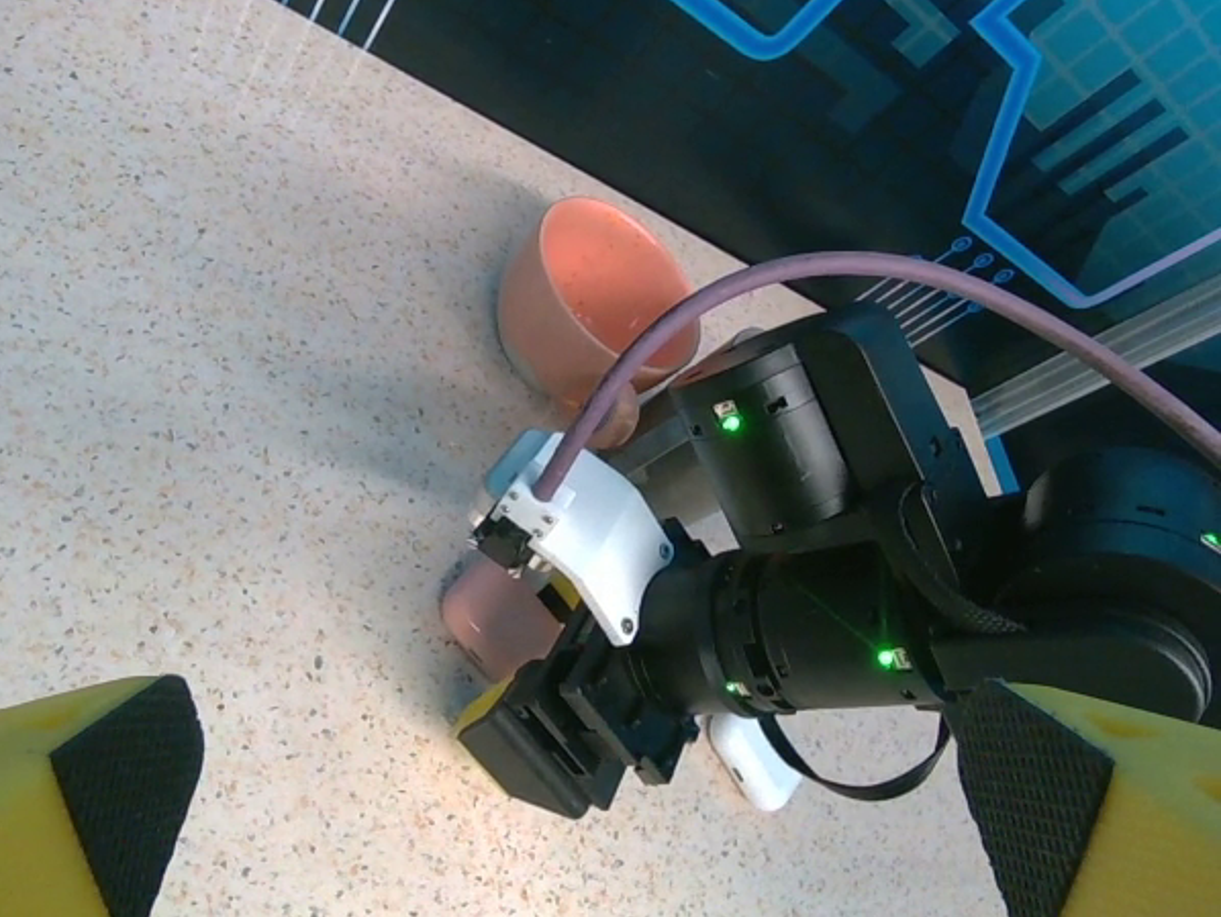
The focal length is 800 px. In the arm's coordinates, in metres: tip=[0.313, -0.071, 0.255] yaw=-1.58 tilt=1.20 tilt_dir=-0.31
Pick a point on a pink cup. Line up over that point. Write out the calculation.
Pink cup: pixel (593, 276)
Going straight down, the gripper lands at: (116, 887)
Offset right in the picture ≈ 0.156 m
Offset up in the picture ≈ 0.335 m
Picture right, in the arm's axes = (cos(yaw), sin(yaw)) = (cos(-1.58), sin(-1.58)) = (-0.009, -1.000)
Picture up, in the arm's axes = (-sin(yaw), cos(yaw)) = (1.000, -0.009)
Move = offset right × picture right + offset up × picture up = 0.156 × (-0.009, -1.000) + 0.335 × (1.000, -0.009) = (0.334, -0.159) m
Goal = tip + move = (0.313, -0.071) + (0.334, -0.159) = (0.647, -0.230) m
Distance to move = √(0.334² + (-0.159)²) = 0.370 m
Lined up before the move (within 0.02 m)? 0.370 ≥ 0.02, so no
